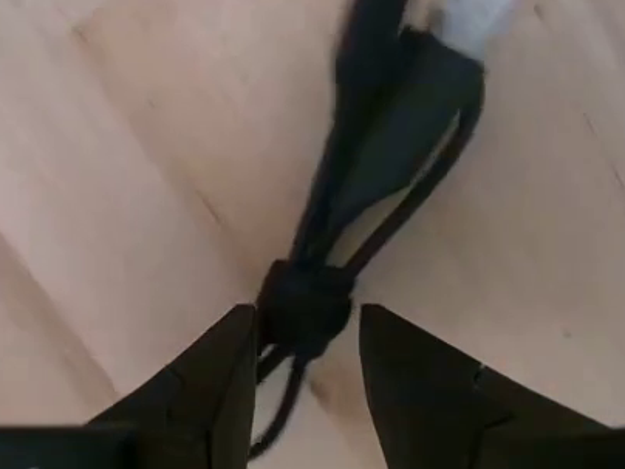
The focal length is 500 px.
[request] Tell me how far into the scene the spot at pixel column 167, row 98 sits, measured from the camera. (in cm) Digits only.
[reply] 11.3
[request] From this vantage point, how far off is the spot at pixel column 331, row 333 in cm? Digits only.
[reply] 11.4
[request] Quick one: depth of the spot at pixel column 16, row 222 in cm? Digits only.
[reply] 12.2
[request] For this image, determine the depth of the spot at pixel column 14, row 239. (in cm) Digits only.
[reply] 12.3
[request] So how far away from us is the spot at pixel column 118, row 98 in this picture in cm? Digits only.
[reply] 11.4
